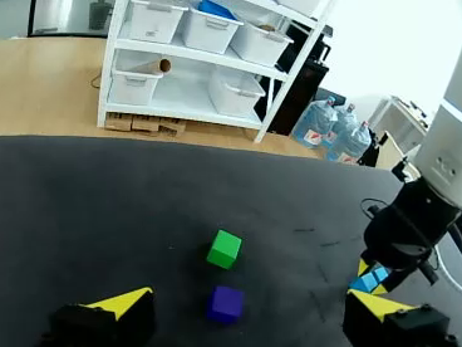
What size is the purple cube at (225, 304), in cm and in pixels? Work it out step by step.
Physical size ~ 3.2 cm
Edge pixels: (210, 301), (241, 309)
Apparent size = sqrt((241 - 210)**2 + (309 - 301)**2) = 32 px
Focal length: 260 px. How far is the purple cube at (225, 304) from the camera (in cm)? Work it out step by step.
Distance from the camera = focal length * physical size / apparent size = 260 * 3.2 / 32 = 26.0 cm
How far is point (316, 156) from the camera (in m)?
2.23
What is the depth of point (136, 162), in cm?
36.7
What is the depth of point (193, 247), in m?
0.32
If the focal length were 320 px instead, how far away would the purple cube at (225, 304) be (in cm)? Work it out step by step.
Distance from the camera = focal length * physical size / apparent size = 320 * 3.2 / 32 = 32.0 cm
